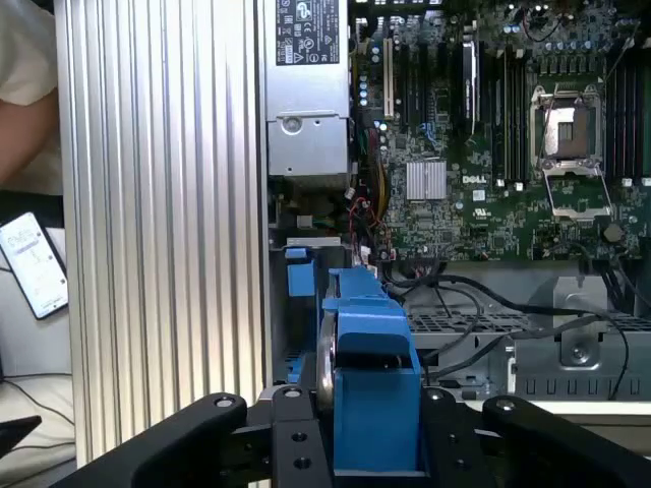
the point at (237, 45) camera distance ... 48.9 cm
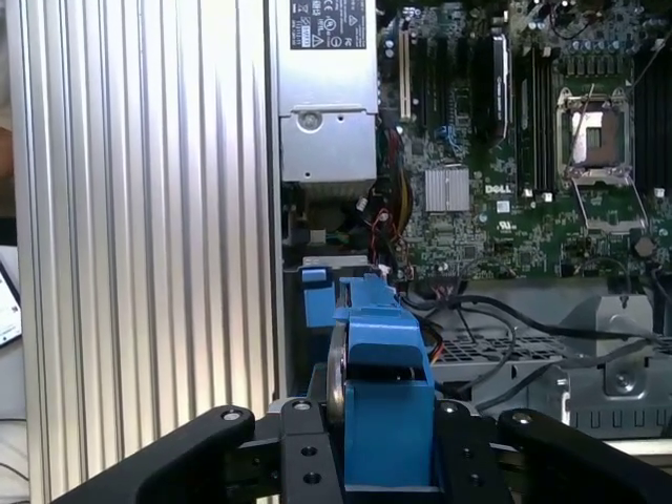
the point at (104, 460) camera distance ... 44.8 cm
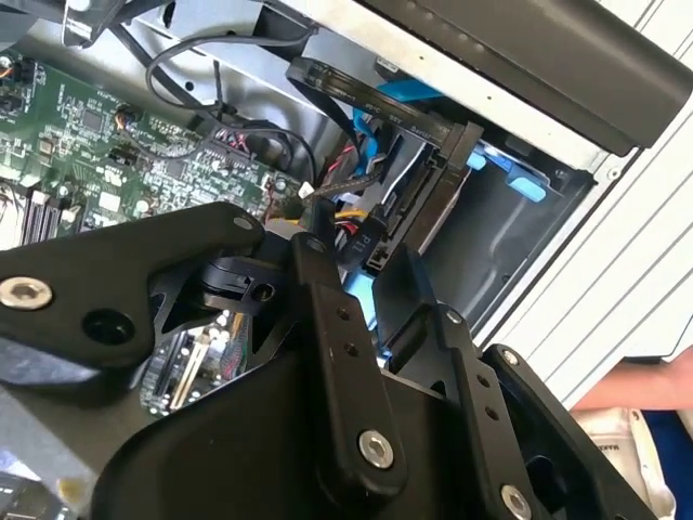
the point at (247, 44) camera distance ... 19.7 cm
